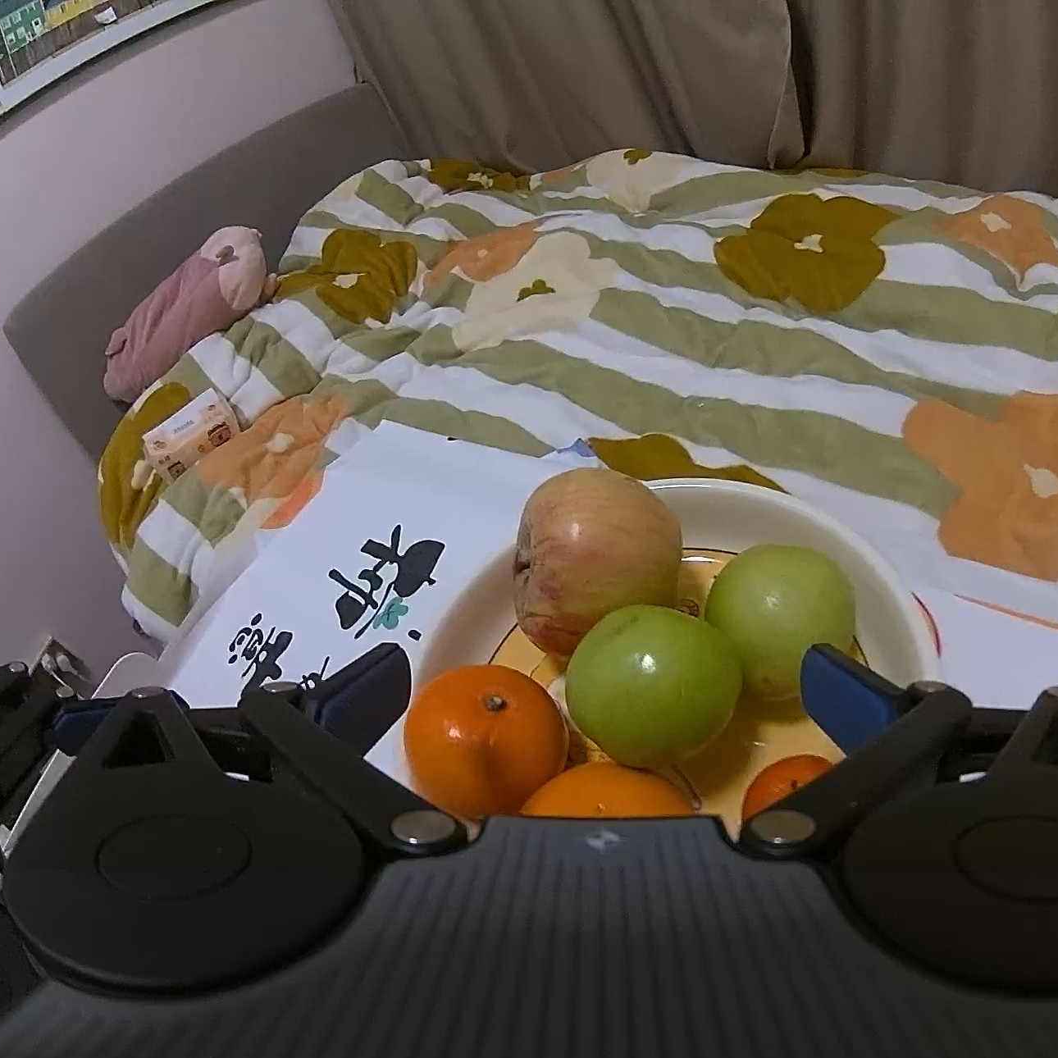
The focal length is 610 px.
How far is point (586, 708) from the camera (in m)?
0.181
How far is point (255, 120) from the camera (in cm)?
108.9
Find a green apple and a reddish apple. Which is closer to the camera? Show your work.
Green apple: pixel (652, 686), depth ≈ 17.2 cm
Reddish apple: pixel (599, 563), depth ≈ 20.7 cm
Depths: 17.2 < 20.7
Closer: green apple
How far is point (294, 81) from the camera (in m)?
1.144
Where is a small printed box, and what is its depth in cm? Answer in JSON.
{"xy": [189, 435], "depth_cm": 77.1}
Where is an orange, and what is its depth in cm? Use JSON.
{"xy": [487, 743], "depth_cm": 18.9}
